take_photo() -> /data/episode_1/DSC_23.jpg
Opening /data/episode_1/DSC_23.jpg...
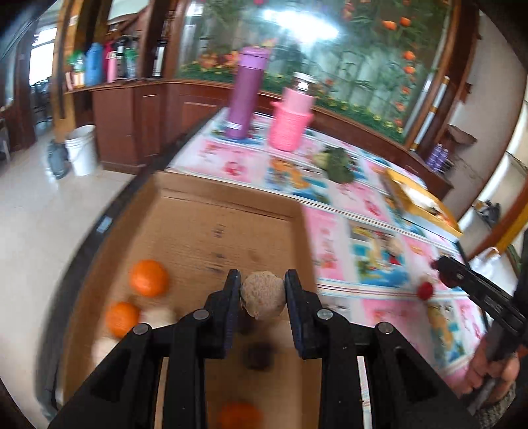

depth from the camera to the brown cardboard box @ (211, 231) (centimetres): 24
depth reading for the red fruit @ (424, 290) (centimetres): 24
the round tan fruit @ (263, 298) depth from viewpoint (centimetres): 11
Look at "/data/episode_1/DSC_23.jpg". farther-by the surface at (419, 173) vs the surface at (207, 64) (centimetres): 23
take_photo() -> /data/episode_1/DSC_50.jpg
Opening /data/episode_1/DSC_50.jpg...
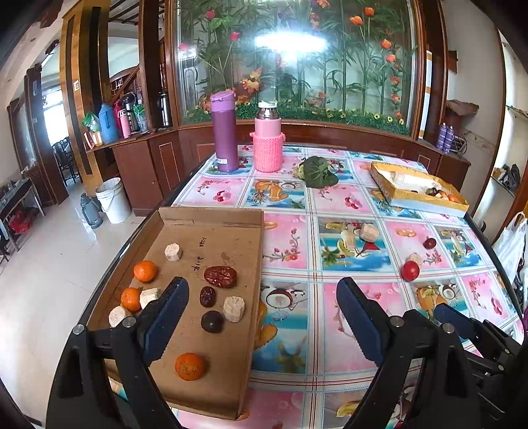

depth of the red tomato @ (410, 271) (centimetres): 24
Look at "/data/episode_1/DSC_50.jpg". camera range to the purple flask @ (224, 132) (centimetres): 48
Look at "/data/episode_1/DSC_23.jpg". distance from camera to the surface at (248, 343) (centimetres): 16
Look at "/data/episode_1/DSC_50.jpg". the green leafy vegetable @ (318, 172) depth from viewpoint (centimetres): 47
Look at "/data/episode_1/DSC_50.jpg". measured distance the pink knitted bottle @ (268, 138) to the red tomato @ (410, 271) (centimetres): 42
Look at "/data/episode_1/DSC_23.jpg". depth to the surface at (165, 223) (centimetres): 23
